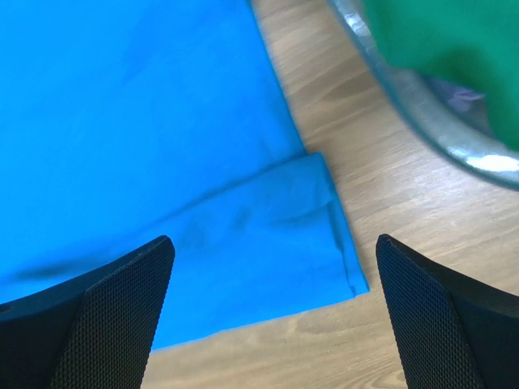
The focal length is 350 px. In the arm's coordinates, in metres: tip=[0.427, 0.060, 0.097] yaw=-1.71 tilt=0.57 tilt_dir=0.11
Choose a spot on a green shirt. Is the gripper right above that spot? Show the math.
Green shirt: at (499, 57)
Spot straight below the gripper: (299, 189)
Gap right in the image ≈ 0.066 m
Gap up in the image ≈ 0.070 m
Image right, in the arm's axes = (cos(yaw), sin(yaw)) = (cos(-1.71), sin(-1.71)) = (-0.139, -0.990)
Image up, in the arm's axes = (-sin(yaw), cos(yaw)) = (0.990, -0.139)
Move = gap right × image right + gap up × image up = 0.066 × (-0.139, -0.990) + 0.070 × (0.990, -0.139) = (0.060, -0.075) m
Goal = tip + move = (0.427, 0.060) + (0.060, -0.075) = (0.487, -0.015) m
Distance to move = √(0.060² + (-0.075)²) = 0.096 m
Lined up (within 0.02 m)? 0.096 ≥ 0.02, so no
